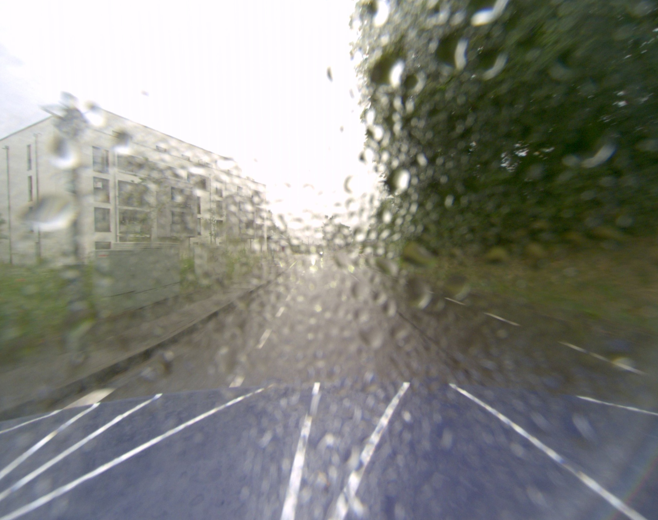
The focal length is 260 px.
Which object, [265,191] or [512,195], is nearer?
[512,195]

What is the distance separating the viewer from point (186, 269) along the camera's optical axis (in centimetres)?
976

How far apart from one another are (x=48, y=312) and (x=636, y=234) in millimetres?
13673

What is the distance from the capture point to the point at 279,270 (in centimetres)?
1952

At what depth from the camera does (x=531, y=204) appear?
29.2ft

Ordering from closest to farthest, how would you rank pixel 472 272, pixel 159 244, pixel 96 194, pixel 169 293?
pixel 169 293 → pixel 472 272 → pixel 96 194 → pixel 159 244

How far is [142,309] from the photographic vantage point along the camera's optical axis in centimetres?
636

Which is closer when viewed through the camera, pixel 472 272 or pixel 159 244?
pixel 472 272

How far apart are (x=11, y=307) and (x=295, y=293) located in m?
7.20

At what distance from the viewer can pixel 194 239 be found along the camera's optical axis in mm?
34585

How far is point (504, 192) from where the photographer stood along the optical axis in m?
10.3

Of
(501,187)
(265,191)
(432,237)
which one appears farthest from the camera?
(265,191)

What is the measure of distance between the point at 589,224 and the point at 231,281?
13.5 m

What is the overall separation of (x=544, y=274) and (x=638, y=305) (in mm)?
3115

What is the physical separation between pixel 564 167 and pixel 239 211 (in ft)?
125

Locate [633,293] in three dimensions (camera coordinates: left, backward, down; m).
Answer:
(-6.41, -5.92, 0.69)

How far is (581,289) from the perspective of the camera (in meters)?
6.79

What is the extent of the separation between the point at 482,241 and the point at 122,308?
13.5m

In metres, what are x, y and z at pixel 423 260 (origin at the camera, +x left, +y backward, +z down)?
(-6.40, -18.47, -0.02)

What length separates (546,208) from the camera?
9287 millimetres

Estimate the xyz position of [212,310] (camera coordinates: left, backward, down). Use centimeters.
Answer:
(303, -671, 130)

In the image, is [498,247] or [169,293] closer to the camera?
[169,293]

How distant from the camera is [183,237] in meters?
33.1
